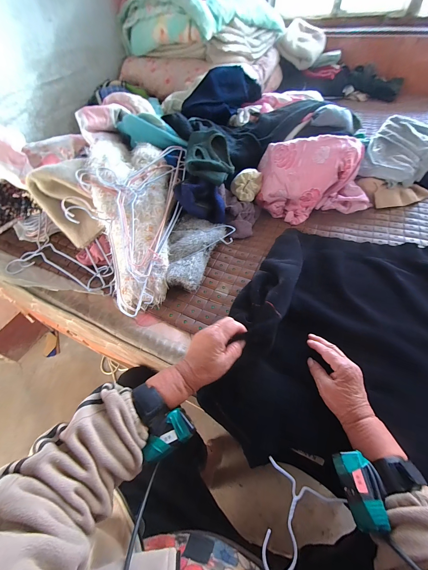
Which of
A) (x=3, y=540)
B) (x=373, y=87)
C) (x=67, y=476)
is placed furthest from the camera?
(x=373, y=87)

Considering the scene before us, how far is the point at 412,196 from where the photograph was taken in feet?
2.321

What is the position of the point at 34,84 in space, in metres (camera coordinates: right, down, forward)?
(-0.657, -0.733, 0.845)

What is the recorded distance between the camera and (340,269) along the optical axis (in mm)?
563

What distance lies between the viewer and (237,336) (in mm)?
387

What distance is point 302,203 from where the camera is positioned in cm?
71.9

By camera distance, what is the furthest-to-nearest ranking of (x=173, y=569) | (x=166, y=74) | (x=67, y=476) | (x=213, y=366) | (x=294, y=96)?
(x=166, y=74)
(x=294, y=96)
(x=213, y=366)
(x=67, y=476)
(x=173, y=569)

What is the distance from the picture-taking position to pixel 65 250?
692 millimetres

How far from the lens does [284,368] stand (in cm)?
43.1

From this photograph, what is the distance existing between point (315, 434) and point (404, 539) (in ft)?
0.495

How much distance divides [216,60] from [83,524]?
146.8cm

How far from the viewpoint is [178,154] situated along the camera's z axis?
68.4 centimetres

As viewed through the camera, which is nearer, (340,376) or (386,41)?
(340,376)

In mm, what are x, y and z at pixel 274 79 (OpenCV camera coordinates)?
(340, -1153, 1298)

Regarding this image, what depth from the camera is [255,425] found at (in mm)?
396

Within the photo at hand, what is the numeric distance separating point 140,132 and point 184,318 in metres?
0.566

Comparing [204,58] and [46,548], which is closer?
[46,548]

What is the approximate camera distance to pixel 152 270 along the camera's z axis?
21.26 inches

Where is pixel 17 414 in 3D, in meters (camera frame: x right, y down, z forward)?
(-0.843, 0.556, 0.994)

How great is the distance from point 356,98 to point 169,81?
41.17 inches

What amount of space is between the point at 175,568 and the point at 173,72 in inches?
58.40

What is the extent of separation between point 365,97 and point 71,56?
1.461m

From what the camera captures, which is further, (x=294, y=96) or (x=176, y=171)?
(x=294, y=96)
